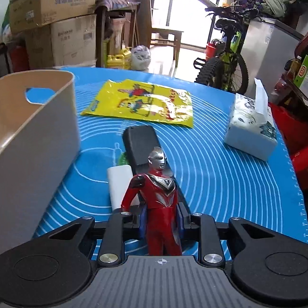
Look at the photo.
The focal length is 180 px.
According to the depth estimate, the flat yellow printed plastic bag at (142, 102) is 35.8 centimetres from the camera.
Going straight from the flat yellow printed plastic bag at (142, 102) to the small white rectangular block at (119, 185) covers 22.9 centimetres.
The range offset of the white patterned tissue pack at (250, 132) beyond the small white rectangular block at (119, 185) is 8.5 centimetres.
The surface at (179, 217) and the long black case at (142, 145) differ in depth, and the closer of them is the surface at (179, 217).
